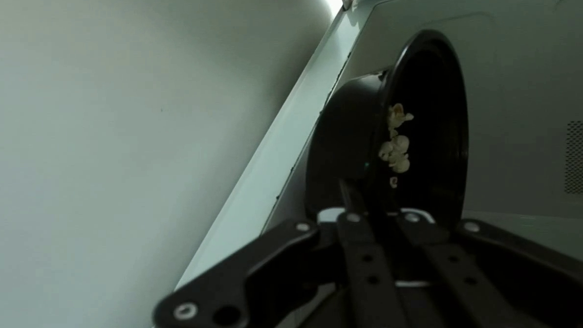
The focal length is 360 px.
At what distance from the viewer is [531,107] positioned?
360mm

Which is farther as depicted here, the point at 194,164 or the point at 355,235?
the point at 194,164

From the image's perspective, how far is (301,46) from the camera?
33.5 cm

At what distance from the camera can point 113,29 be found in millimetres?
191

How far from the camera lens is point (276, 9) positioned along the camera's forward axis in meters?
0.303

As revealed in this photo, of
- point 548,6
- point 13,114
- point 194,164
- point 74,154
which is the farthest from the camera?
point 548,6

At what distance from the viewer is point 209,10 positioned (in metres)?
0.245

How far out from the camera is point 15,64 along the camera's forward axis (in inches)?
6.19

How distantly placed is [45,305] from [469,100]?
398 millimetres

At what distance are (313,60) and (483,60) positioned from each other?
168 millimetres

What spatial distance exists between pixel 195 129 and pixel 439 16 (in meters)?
0.248

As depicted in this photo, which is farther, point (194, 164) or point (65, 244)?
point (194, 164)

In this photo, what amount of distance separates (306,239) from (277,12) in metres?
0.244

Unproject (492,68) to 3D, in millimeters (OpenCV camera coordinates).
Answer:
(197, -93, 348)

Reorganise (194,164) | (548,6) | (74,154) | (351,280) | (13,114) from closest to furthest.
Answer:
(351,280) < (13,114) < (74,154) < (194,164) < (548,6)

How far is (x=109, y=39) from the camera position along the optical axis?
190 millimetres

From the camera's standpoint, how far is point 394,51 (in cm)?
37.2

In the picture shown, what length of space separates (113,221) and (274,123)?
0.136 metres

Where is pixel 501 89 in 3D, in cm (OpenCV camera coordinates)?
(21.2, -7.6, 36.0)

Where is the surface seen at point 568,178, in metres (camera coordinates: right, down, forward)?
(0.319, 0.017, 0.408)

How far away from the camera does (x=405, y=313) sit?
0.077 m

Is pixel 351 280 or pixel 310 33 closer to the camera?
pixel 351 280
